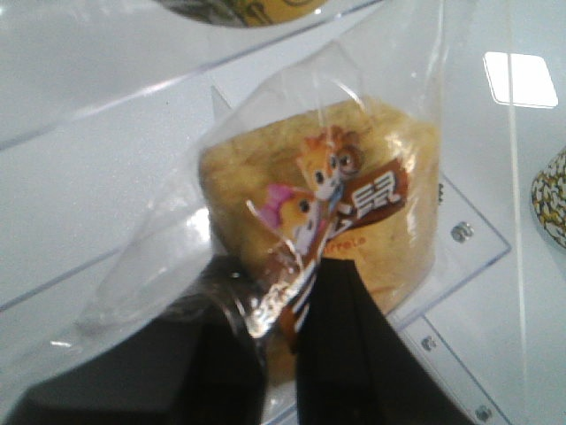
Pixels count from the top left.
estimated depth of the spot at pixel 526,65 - 0.42m.
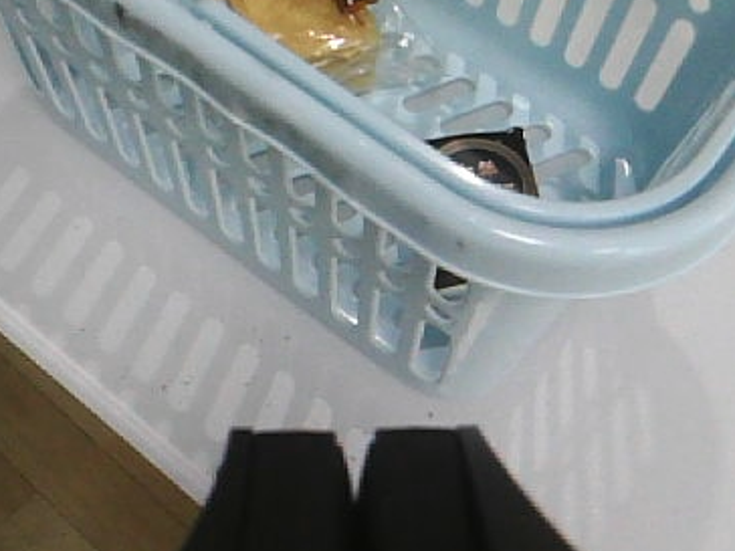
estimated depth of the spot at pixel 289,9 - 0.44m.
